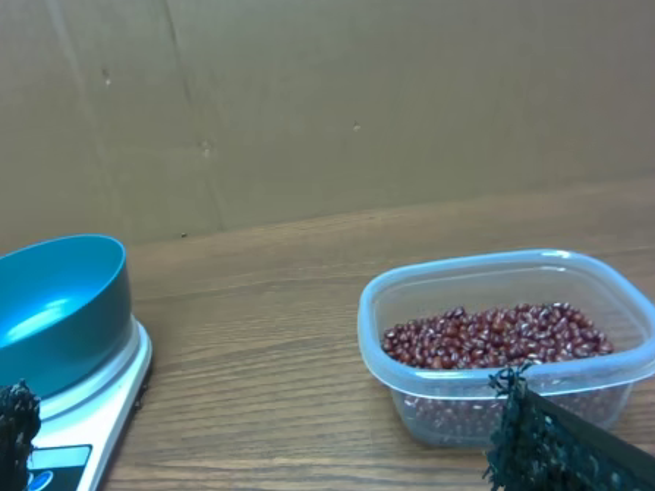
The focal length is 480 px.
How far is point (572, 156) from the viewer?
594 millimetres

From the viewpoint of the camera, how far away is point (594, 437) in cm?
7.7

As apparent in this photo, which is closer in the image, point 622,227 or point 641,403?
point 641,403

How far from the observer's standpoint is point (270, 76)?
1.808ft

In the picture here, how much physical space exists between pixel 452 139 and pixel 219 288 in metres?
0.33

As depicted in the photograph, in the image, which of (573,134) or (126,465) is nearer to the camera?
(126,465)

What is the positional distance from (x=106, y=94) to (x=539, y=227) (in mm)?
523

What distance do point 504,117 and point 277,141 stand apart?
267 millimetres

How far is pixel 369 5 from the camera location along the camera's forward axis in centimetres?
51.8

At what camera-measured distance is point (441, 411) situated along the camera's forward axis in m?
0.27

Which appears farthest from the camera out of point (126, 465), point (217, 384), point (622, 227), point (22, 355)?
point (622, 227)

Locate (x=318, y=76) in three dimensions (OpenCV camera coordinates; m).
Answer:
(-0.011, -0.196, 0.552)

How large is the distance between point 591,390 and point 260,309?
28.4 cm

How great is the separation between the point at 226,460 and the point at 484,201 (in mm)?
431

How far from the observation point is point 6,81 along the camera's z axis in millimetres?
550

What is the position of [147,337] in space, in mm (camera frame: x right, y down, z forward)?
(-158, 81, 402)

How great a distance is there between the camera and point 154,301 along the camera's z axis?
50.0cm

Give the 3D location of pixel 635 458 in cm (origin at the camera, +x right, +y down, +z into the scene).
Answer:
(4.2, 3.0, 7.2)

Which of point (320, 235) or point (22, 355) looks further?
point (320, 235)

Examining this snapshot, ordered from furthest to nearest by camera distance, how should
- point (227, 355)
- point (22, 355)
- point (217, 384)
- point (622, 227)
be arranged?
point (622, 227)
point (227, 355)
point (217, 384)
point (22, 355)

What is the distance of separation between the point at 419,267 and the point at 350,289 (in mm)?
132

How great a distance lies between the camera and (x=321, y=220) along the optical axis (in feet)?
2.03

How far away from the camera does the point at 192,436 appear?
0.33m
